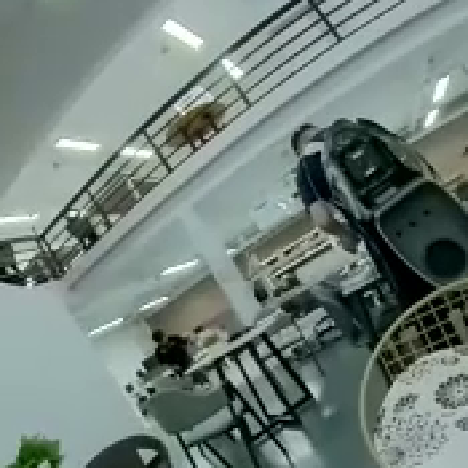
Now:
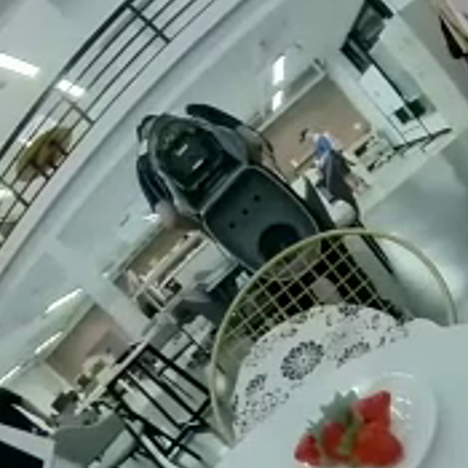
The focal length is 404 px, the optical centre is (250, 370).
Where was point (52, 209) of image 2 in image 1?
[193, 179]
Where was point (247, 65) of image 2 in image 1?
[411, 78]
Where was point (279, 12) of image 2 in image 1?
[455, 31]
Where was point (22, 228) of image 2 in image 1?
[161, 191]
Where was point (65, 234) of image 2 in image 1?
[200, 205]
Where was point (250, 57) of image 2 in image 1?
[415, 70]
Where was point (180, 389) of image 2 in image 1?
[280, 379]
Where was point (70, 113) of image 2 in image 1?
[230, 91]
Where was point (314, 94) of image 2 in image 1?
[467, 119]
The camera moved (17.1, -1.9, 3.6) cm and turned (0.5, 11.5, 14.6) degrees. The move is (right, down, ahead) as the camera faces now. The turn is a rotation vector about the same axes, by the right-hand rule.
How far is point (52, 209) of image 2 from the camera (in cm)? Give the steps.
Match in image 1: (193, 179)
Lens distortion: too large to triangulate
Depth ≈ 426.9 cm
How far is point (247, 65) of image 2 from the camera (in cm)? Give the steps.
Match in image 1: (411, 78)
Lens distortion: too large to triangulate
Depth ≈ 410.8 cm
